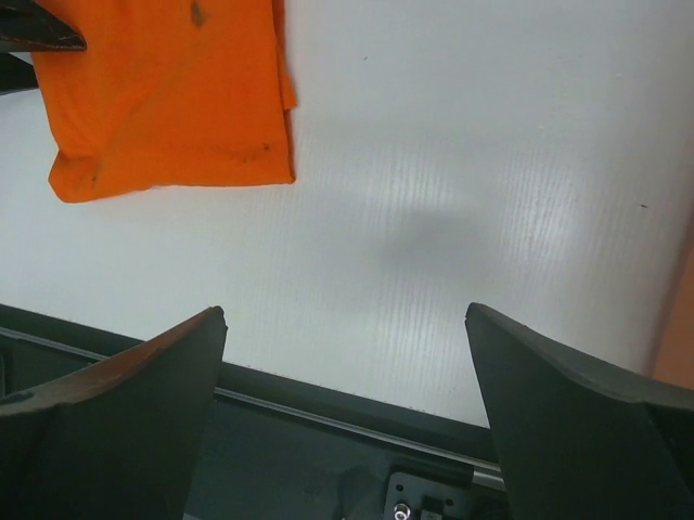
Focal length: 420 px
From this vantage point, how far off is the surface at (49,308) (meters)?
The surface at (49,308) sits about 0.417 meters away.
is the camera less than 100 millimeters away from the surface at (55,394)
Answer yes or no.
Yes.
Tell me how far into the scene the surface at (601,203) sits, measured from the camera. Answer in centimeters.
It's 27.7 centimeters away.
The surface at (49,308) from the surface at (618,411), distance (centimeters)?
49.2 centimeters
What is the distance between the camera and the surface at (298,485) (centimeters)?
Roughly 37.5 centimeters.
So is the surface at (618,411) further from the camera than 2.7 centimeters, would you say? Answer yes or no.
Yes.
